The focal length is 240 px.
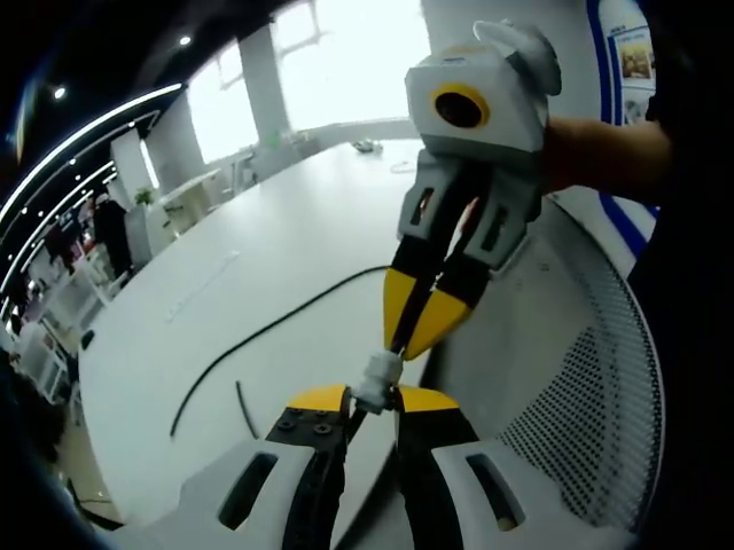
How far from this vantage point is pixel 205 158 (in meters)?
2.973

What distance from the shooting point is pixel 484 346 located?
0.313 m

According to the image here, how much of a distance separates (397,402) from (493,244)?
0.307 ft

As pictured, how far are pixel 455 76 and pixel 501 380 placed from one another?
12.81 inches

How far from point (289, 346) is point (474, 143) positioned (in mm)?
364

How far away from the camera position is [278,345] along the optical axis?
366mm

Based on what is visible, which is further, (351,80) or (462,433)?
(351,80)

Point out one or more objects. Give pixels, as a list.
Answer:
- white cable gland [376,376]

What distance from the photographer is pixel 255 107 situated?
225.4cm

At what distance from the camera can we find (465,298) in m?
0.119

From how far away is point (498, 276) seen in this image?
416 millimetres

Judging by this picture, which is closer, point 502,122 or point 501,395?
point 502,122

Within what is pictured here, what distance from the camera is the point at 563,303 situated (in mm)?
335

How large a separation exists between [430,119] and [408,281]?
93mm

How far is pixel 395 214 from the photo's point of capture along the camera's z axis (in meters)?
0.654

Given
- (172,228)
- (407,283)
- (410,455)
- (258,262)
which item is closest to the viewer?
(410,455)

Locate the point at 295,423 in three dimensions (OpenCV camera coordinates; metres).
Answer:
(-0.026, 0.050, 0.070)

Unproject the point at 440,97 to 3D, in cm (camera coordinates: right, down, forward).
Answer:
(3.3, -8.3, 8.7)
